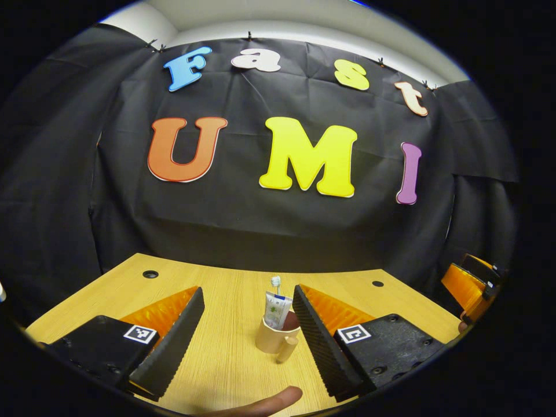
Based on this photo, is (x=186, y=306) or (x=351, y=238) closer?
(x=186, y=306)

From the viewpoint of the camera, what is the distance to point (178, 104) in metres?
0.537

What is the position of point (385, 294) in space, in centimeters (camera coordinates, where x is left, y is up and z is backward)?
(-40.3, -34.1, -52.0)

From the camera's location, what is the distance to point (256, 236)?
1.959 ft

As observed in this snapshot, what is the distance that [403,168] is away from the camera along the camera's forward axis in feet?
2.036

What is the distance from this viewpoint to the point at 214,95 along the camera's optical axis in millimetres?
560

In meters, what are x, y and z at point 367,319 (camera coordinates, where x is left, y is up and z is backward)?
(-0.058, -0.075, -0.084)

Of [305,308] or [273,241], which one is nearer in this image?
[305,308]

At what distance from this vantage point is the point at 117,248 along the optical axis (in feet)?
1.688

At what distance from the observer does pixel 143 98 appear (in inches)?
18.73

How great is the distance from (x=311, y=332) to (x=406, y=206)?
0.776 metres

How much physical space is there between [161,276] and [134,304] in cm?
16.9

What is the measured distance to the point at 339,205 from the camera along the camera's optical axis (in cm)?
62.2

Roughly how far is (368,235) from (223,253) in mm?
553

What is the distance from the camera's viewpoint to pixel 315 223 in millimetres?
615

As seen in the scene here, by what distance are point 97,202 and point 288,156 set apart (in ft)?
2.467

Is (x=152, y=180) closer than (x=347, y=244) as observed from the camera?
Yes
